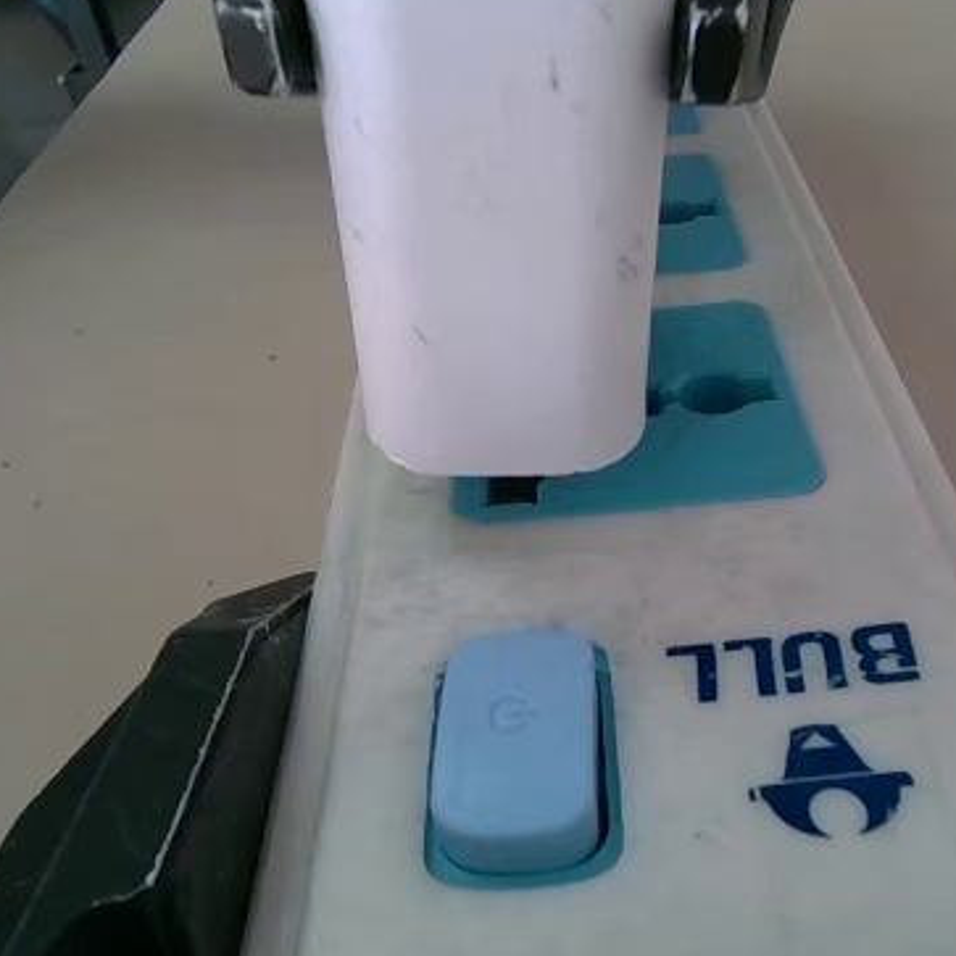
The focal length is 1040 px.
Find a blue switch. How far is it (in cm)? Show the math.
Position in the image: (517, 754)
Edge pixels: (516, 633), (516, 873)
Apparent size = 873 - 633 = 240 px
Real size ≈ 1.7 cm
Depth = focal length * real size / apparent size = 1040 * 1.7 / 240 = 7.4 cm
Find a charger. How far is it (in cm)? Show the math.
Position in the image: (496, 169)
Edge pixels: (333, 179), (659, 179)
Apparent size = 659 - 333 = 326 px
Real size ≈ 2.2 cm
Depth = focal length * real size / apparent size = 1040 * 2.2 / 326 = 7.0 cm
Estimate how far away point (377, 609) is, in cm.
8.1
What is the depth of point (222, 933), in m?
0.064
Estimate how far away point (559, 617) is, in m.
0.079
